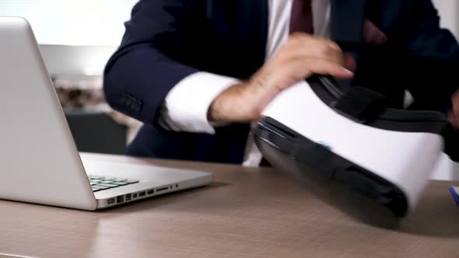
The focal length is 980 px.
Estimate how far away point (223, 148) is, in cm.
160.9
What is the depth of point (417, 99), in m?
1.640
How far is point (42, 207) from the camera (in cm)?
105.5
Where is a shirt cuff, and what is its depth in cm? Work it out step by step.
Position in the image: (194, 102)
Endpoints: (169, 127), (220, 75)
Span in pixels = sqrt((220 - 169)^2 + (127 - 75)^2) = 73 px
Real span ≈ 9.9 cm
Depth = focal length * real span / span in pixels = 980 * 9.9 / 73 = 132.9 cm
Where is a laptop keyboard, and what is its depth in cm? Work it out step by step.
Position in the image: (108, 183)
Endpoints: (90, 183), (138, 182)
Span in pixels = sqrt((138 - 90)^2 + (183 - 182)^2) = 48 px
Real span ≈ 5.6 cm
Depth = focal length * real span / span in pixels = 980 * 5.6 / 48 = 114.3 cm
